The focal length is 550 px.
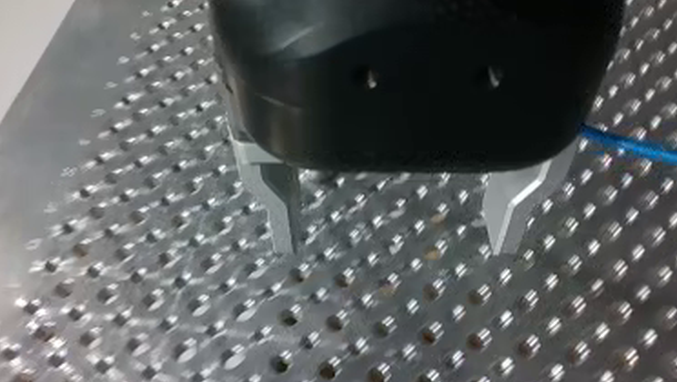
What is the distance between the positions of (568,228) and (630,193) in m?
0.04

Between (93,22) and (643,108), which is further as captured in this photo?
(93,22)

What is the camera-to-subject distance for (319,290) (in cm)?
24.2

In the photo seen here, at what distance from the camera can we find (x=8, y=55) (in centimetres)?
35.1

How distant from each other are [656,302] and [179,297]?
0.681 ft

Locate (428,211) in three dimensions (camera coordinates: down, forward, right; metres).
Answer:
(0.010, 0.263, 0.043)

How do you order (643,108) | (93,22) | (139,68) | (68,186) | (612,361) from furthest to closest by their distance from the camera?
(93,22), (139,68), (643,108), (68,186), (612,361)

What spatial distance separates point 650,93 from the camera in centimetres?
30.4

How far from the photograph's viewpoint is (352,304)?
9.37 inches

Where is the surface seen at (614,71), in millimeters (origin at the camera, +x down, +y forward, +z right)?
(-67, 312, 156)

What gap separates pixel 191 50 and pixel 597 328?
0.26 meters

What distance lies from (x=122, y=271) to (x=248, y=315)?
0.201ft

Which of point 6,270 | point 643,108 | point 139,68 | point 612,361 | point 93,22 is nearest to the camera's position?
point 612,361

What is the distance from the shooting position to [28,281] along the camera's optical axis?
247 millimetres

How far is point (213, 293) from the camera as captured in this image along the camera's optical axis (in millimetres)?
242

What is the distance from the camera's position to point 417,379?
0.22 metres

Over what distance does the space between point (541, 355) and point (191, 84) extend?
226 mm

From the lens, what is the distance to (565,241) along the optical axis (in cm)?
25.4

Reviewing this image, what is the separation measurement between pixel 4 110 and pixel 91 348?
16.6 cm

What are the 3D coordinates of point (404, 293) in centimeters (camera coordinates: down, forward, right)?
(4.5, 24.1, 2.9)

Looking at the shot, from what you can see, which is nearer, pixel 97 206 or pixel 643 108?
pixel 97 206

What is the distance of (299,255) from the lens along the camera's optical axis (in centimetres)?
25.2

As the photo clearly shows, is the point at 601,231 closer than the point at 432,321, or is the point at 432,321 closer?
the point at 432,321
